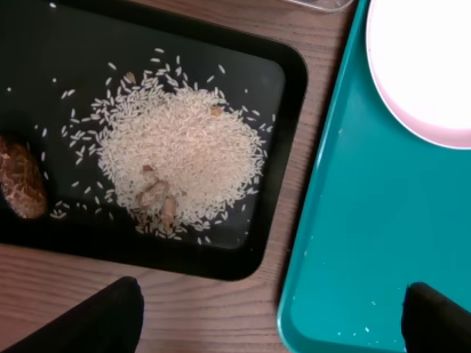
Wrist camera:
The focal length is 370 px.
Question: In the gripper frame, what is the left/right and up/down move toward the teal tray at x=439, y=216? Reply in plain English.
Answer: The gripper should go 6.1 inches right and 4.9 inches down.

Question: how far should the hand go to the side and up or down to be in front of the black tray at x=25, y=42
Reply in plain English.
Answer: Adjust 7.3 inches left and 1.3 inches up.

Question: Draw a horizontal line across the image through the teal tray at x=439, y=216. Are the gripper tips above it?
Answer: No.

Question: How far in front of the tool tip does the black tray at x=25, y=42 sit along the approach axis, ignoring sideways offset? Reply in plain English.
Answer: 8.5 inches ahead.

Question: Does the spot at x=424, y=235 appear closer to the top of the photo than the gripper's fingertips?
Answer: Yes.

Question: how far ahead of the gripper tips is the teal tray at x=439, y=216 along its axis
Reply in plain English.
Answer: Roughly 8.7 inches ahead of the tips.

